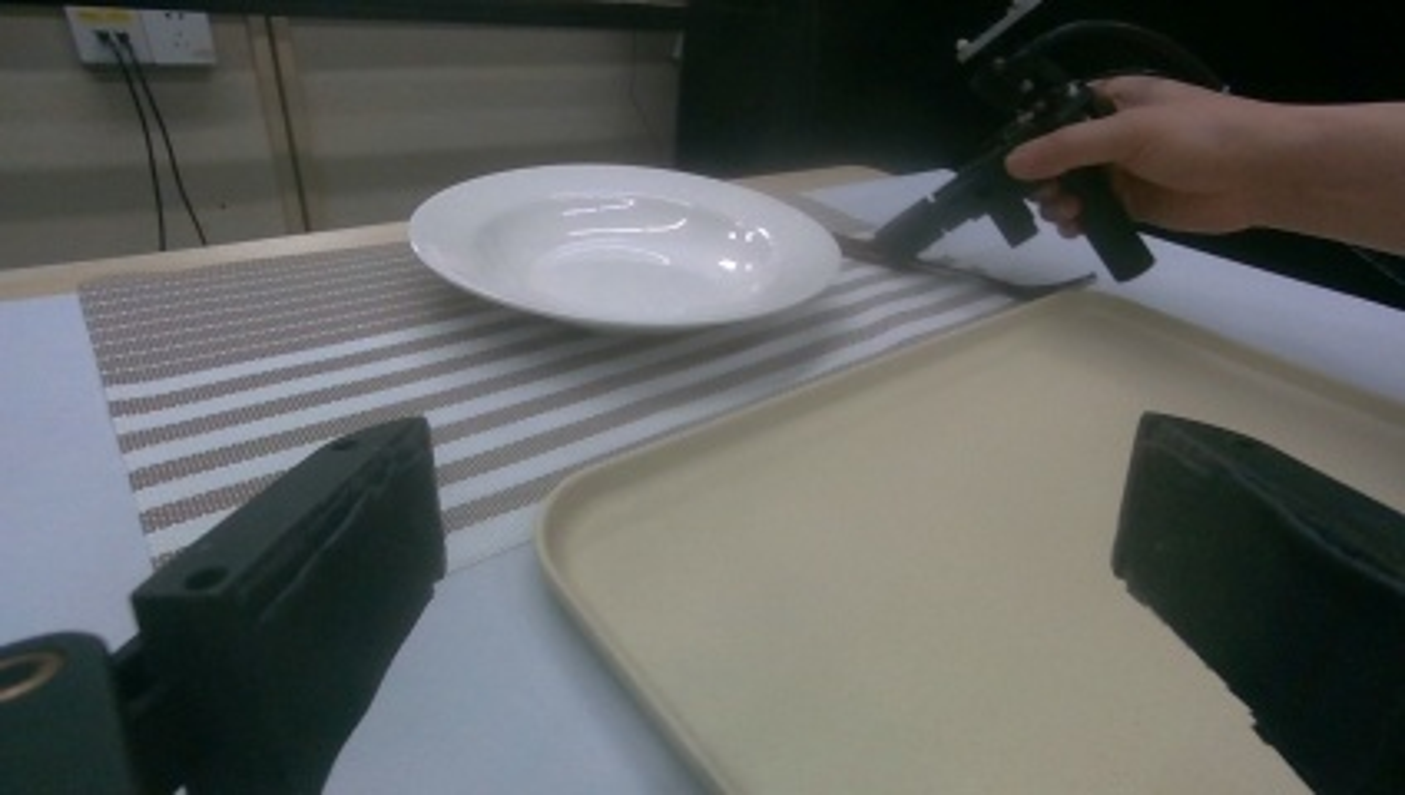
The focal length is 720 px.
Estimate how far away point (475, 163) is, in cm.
153.5
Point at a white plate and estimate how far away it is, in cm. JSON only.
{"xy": [608, 246], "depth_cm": 41.6}
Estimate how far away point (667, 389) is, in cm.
30.5
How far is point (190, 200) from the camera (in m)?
1.238
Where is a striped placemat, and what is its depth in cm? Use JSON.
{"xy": [266, 356], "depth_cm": 29.5}
